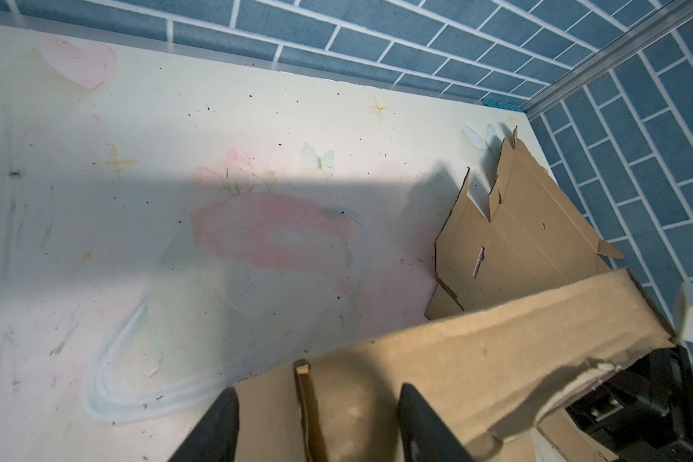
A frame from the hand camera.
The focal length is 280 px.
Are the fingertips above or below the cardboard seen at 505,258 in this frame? In the frame, the fingertips are below the cardboard seen at 505,258.
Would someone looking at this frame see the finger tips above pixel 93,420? Yes.
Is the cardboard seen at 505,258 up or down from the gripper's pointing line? Go down.
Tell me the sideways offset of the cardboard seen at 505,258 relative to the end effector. Looks like 29.7 cm right.
